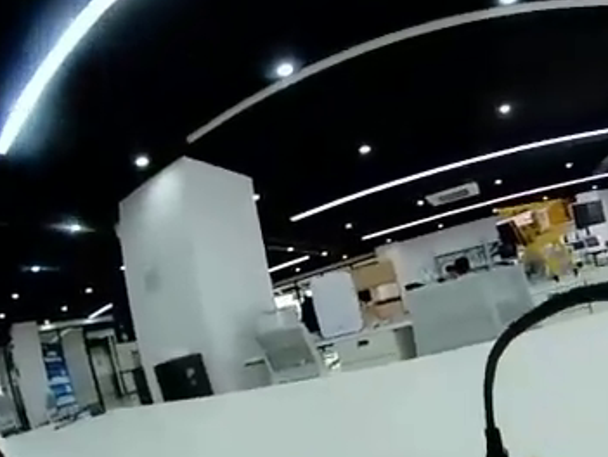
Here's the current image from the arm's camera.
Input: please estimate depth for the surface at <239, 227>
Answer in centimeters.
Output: 345.0 cm.
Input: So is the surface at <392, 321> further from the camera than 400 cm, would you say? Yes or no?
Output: No.
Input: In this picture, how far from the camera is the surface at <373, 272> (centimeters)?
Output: 292.7 cm.
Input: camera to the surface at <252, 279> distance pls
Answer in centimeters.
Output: 336.0 cm.
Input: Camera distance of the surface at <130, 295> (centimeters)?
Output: 315.6 cm.
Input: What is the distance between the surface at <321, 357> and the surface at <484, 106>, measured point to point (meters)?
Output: 3.299 m.
